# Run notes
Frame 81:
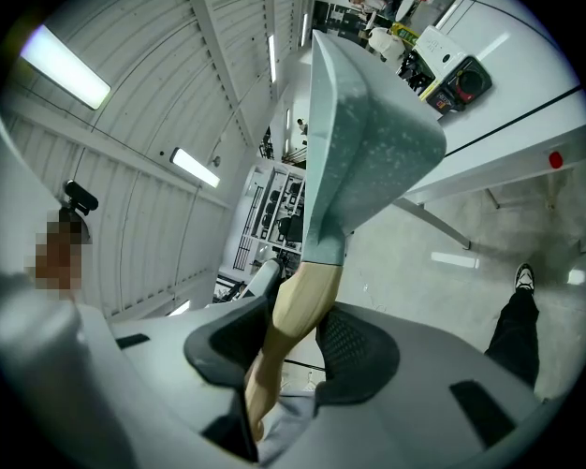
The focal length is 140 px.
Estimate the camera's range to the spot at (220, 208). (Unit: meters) 3.56
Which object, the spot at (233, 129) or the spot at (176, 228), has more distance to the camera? spot at (233, 129)
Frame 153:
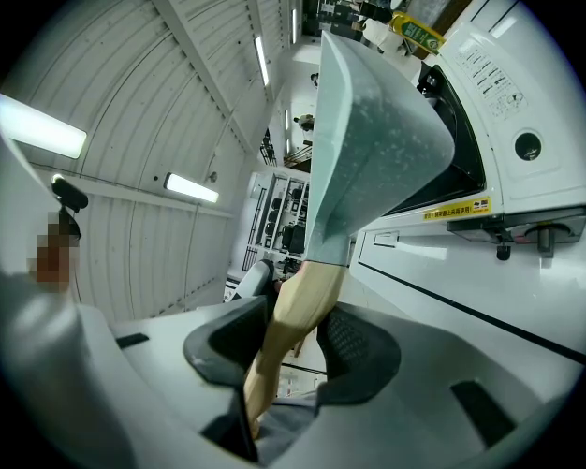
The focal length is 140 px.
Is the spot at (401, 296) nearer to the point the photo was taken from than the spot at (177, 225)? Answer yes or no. Yes
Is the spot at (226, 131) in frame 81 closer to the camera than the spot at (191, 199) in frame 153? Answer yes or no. No
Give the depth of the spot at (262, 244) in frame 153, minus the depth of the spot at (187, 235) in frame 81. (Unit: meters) 1.16
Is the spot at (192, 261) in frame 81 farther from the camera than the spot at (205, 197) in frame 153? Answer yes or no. Yes
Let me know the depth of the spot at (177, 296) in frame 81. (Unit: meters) 2.37
